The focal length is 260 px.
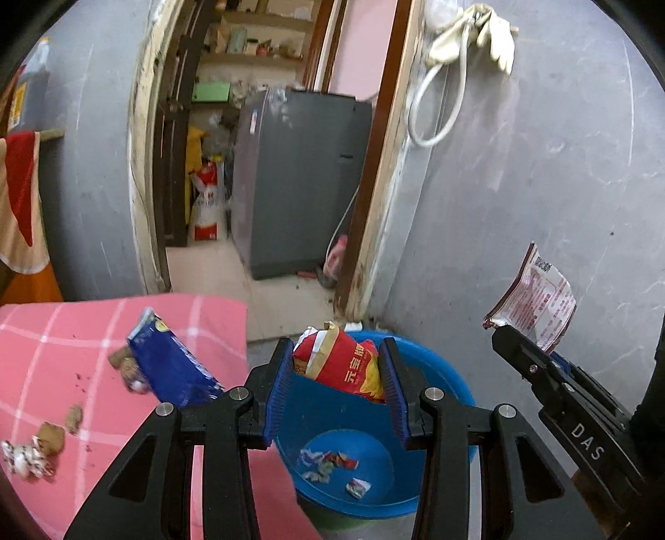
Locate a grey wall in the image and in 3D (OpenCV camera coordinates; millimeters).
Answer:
(520,187), at (449, -224, 465)

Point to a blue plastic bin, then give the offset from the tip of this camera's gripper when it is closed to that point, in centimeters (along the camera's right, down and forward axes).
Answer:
(449, 382), offset (16.2, 10.9, 18.0)

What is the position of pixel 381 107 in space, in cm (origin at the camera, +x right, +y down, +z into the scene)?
(15.3, -55.8, 67.5)

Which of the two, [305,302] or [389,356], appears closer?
[389,356]

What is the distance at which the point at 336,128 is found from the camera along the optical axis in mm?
928

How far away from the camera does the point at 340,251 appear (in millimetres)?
1163

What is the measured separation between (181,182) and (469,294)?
4.638 feet

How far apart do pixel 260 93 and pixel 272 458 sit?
1.076m

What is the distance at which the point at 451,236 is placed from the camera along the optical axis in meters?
0.691

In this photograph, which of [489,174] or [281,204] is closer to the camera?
[489,174]

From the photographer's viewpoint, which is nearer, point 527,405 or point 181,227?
point 527,405

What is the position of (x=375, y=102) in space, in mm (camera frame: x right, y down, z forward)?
(184, -787, 918)

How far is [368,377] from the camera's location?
0.104 metres

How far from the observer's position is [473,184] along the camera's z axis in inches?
23.31

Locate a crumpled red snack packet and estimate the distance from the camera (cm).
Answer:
(341, 366), 10.0 cm

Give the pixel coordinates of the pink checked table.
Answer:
[62,332]

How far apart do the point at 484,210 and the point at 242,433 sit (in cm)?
70.5

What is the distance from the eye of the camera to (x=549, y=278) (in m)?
0.109

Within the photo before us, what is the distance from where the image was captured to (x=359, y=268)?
91.4 cm

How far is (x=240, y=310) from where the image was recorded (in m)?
0.269

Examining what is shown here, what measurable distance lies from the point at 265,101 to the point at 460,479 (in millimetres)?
1018

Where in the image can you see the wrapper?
(536, 299)

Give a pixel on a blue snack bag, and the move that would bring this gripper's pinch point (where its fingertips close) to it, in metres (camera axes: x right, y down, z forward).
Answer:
(175, 366), offset (-0.112, 0.026, 0.017)
